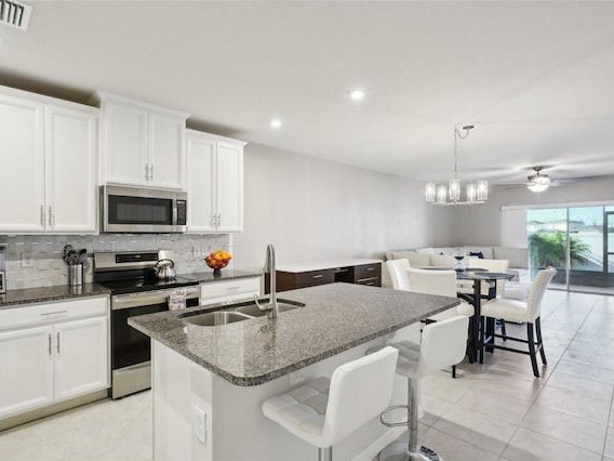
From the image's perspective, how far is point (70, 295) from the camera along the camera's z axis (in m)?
2.56

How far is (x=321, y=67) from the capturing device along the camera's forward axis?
2482 millimetres

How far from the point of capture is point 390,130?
4009 mm

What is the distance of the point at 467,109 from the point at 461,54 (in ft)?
3.75

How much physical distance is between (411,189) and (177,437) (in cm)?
700

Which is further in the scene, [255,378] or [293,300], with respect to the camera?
[293,300]

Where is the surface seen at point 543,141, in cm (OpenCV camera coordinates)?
(294, -111, 438)

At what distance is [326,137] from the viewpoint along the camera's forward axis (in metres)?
4.31

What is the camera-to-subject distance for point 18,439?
2279mm

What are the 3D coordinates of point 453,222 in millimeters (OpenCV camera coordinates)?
(3902, -215, 9363)

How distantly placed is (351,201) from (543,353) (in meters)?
3.51

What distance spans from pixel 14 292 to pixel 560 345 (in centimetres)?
541

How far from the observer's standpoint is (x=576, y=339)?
14.2ft

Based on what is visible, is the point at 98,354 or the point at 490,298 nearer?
the point at 98,354

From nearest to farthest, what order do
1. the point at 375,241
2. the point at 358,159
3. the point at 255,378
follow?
the point at 255,378 < the point at 358,159 < the point at 375,241

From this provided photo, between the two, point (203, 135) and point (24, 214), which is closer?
point (24, 214)

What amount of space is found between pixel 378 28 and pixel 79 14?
1.63 meters

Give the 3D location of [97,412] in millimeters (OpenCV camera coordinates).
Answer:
(-1543, 1344, 2600)

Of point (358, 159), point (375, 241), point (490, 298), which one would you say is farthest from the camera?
point (375, 241)

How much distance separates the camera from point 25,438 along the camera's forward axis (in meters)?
2.29

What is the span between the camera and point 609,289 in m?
7.34

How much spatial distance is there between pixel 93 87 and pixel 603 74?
12.6ft

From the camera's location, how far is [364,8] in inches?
71.7
